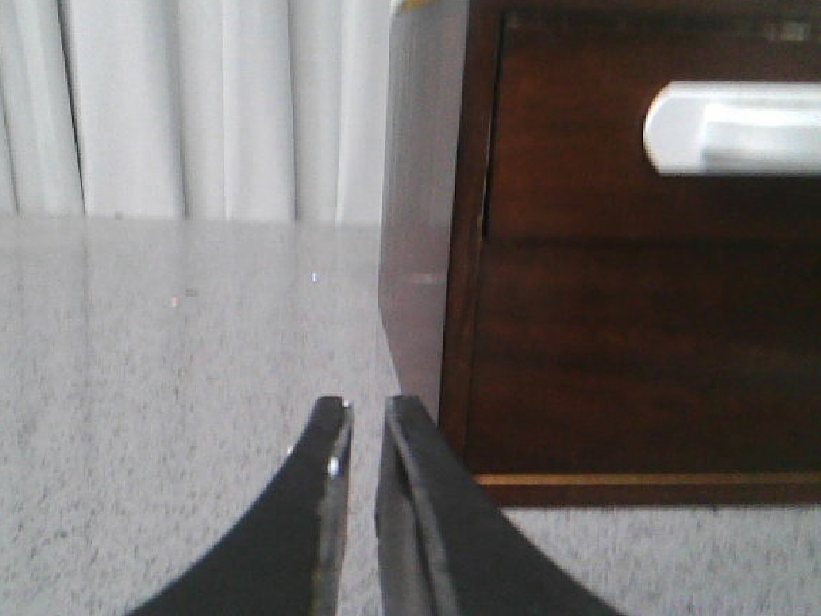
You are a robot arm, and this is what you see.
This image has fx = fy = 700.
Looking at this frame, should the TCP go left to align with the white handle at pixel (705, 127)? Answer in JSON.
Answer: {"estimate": false}
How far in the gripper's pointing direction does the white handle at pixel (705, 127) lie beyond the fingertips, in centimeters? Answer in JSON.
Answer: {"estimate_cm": 15.3}
